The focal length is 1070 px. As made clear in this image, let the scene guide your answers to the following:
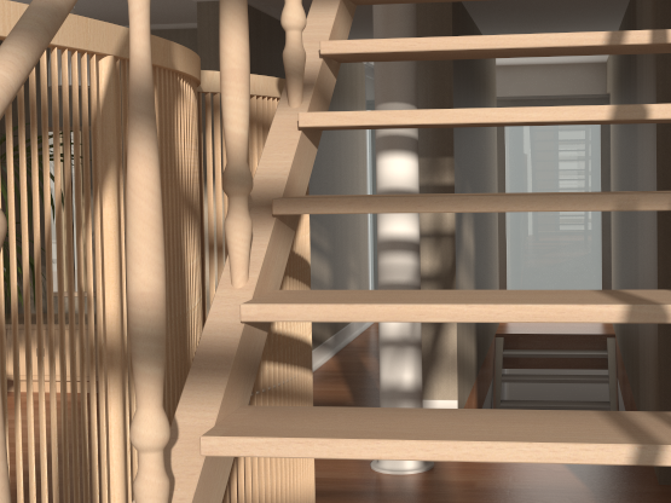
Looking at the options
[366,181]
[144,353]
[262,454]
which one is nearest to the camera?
[144,353]

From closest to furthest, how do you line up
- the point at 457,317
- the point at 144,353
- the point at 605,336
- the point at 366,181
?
the point at 144,353 → the point at 457,317 → the point at 605,336 → the point at 366,181

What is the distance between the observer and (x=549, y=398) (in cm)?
1093

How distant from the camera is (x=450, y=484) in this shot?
479 cm

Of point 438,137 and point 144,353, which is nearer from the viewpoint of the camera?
point 144,353

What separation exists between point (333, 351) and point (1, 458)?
7.23 m

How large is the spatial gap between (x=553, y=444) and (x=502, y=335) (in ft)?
25.0

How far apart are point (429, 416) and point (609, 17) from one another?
19.3ft

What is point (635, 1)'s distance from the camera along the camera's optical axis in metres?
5.79

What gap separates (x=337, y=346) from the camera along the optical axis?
8.49m

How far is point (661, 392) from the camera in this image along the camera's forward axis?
463 cm

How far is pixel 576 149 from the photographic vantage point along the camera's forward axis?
10268mm

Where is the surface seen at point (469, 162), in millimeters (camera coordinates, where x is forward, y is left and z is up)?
(6782, -856, 567)

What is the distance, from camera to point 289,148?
2.18m

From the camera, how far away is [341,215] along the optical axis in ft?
28.6

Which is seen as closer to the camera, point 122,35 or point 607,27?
point 122,35

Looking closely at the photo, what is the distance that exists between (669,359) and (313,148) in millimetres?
2819

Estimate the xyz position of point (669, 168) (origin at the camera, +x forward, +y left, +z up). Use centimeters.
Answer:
(455, -145, 36)

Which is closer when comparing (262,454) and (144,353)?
(144,353)

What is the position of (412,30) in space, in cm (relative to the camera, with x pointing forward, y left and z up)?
(491, -36, 102)

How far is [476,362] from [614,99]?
2622 millimetres

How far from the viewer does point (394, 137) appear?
4905mm

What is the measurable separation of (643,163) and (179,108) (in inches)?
149
